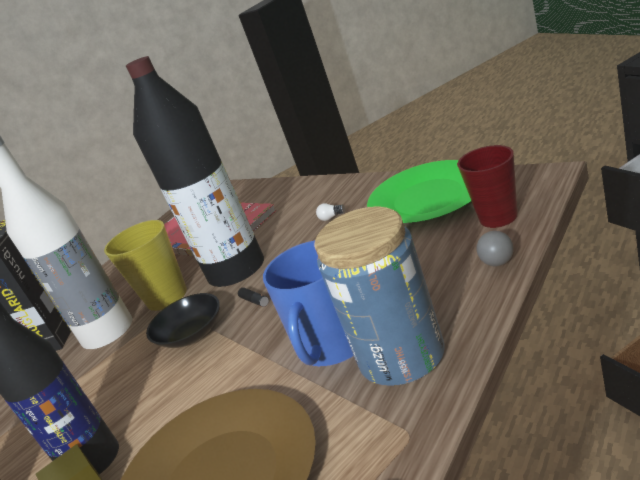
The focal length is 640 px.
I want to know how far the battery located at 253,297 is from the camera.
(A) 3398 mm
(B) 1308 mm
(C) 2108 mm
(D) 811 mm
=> (D) 811 mm
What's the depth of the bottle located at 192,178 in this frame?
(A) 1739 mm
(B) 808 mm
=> (B) 808 mm
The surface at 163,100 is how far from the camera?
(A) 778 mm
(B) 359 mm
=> (A) 778 mm
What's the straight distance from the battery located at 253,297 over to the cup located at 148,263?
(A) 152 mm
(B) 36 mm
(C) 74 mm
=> (A) 152 mm
